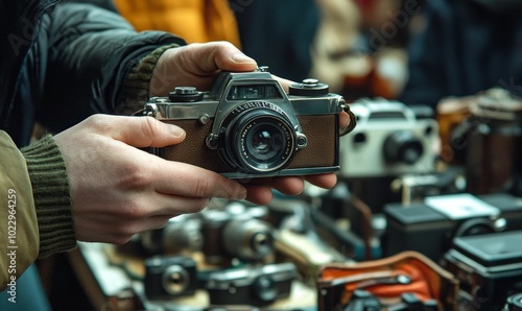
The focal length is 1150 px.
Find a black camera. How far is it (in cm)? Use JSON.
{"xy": [254, 126], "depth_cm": 77.9}
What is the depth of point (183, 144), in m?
0.79
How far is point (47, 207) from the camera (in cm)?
72.4
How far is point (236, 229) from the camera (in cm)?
108.3
